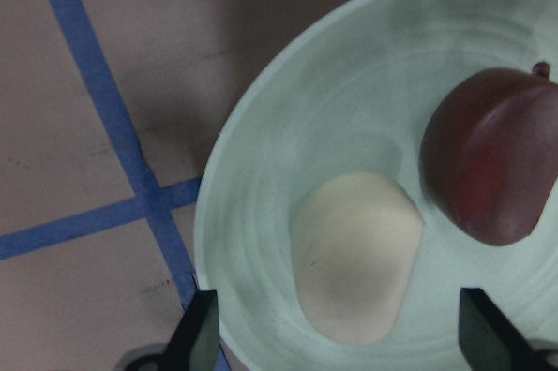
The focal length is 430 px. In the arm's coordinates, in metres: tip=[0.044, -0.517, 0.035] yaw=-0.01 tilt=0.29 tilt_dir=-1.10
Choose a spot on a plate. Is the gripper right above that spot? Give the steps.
Plate: pixel (344, 103)
Spot straight below the gripper: (336, 303)
Gap right in the image ~ 0.009 m
Gap up in the image ~ 0.068 m
Image right, in the arm's axes = (cos(yaw), sin(yaw)) = (cos(-0.01), sin(-0.01)) = (1.000, -0.010)
Image up, in the arm's axes = (-sin(yaw), cos(yaw)) = (0.010, 1.000)
Move = gap right * image right + gap up * image up = 0.009 * (1.000, -0.010) + 0.068 * (0.010, 1.000) = (0.010, 0.068) m
New position = tip + move = (0.044, -0.517) + (0.010, 0.068) = (0.054, -0.449) m
Length of the move = sqrt(0.010**2 + 0.068**2) = 0.069 m
Lined up (within 0.02 m)? 0.069 >= 0.02, so no
